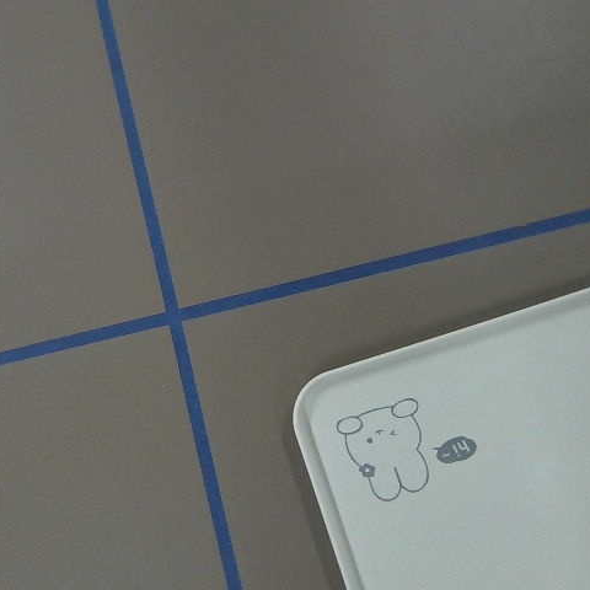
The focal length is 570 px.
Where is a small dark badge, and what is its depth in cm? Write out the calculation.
Position in the image: (459, 448)
Edge pixels: (437, 453), (475, 445)
Apparent span = sqrt((475 - 437)^2 + (453 - 445)^2) = 39 px
Real span: about 2.7 cm
Depth = focal length * real span / apparent span = 570 * 2.7 / 39 = 39.5 cm
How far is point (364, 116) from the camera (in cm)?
43.8
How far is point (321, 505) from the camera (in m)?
0.40
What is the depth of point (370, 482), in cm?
40.4
